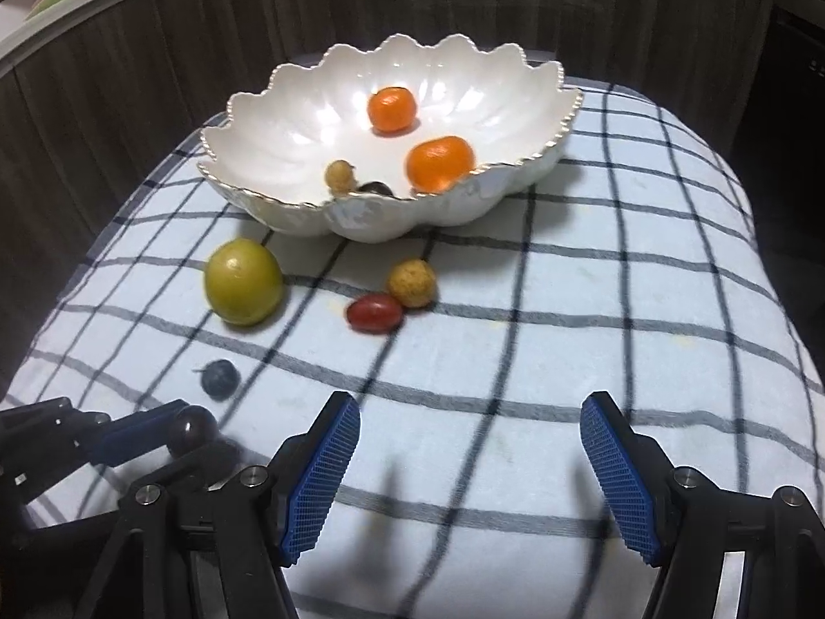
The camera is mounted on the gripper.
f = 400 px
How wide is the small yellow-brown fruit at pixel column 412, row 279 where the fingers would close on it? Reply in plain English. -> Close to 2.6 cm.
Is the dark fruit at pixel column 376, row 312's width under 0.87 cm? -> no
Tell me the distance from the camera to the checked cloth. Reply in plain English. -> I'd say 13.0 cm.
Please tell me whether the white scalloped bowl or the dark fruit at pixel column 376, row 312 is farther from the camera. Reply in plain English. -> The white scalloped bowl sits farther back.
how far between the small yellow-brown fruit at pixel column 412, row 279 and the dark fruit at pixel column 376, row 312
Reply in plain English. -> 2.5 cm
